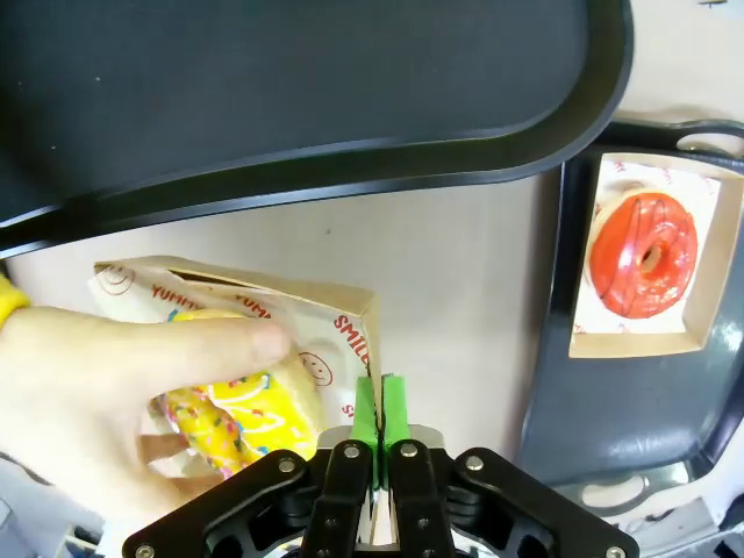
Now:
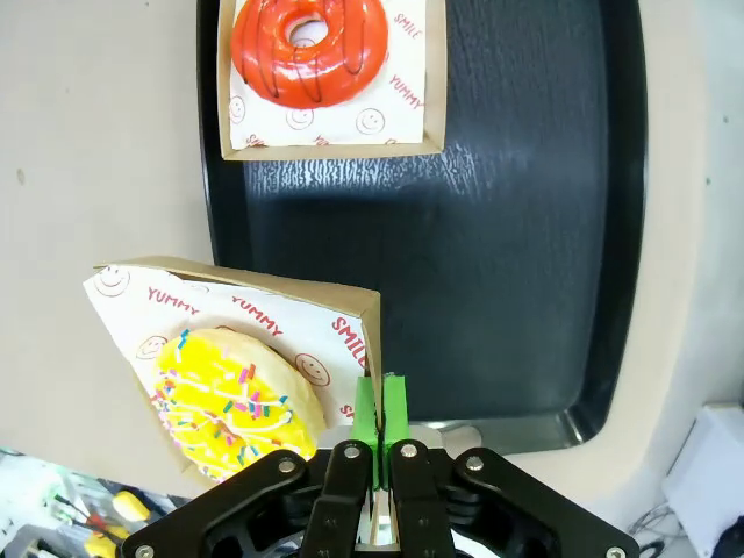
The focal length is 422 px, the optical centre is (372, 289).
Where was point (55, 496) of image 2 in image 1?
hidden
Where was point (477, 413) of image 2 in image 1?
[642, 468]
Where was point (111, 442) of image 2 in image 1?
hidden
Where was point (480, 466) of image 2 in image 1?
on the gripper
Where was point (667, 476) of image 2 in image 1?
hidden
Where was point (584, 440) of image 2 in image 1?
[698, 476]
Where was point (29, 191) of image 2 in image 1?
hidden
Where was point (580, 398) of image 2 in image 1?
[700, 450]
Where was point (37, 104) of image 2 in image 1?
[270, 237]
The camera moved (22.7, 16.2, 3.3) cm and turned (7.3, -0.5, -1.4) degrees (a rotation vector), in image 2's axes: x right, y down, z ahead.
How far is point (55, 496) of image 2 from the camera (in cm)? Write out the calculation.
In image 1: hidden, so can't triangulate
Depth ≈ 58.7 cm
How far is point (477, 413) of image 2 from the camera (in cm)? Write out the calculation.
In image 1: (642, 468)
Lens distortion: too large to triangulate
Depth ≈ 32.2 cm
